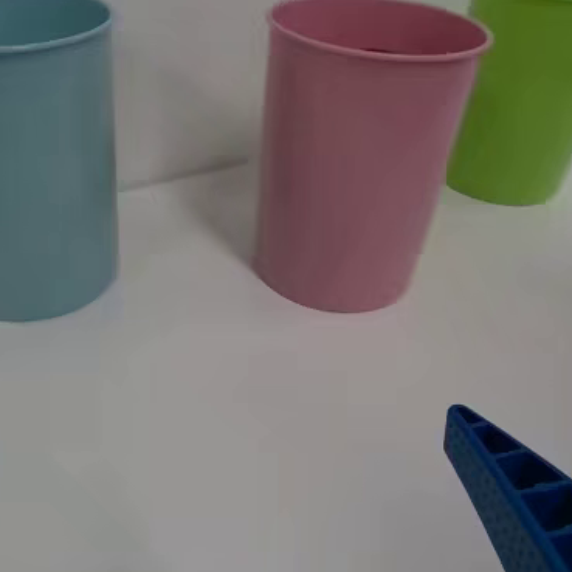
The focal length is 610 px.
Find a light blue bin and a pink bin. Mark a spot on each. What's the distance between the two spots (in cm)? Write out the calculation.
Light blue bin: at (6, 163), depth ≈ 40.9 cm
Pink bin: at (365, 154), depth ≈ 42.5 cm
Gap in the image plane ≈ 24.5 cm
Depth gap = 42.5 - 40.9 = 1.6 cm
Distance = sqrt(gap in the image plane^2 + depth gap^2) = sqrt(24.5^2 + 1.6^2) = 24.6 cm
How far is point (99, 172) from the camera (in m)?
0.462
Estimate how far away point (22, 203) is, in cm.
43.1
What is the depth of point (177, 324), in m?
0.499
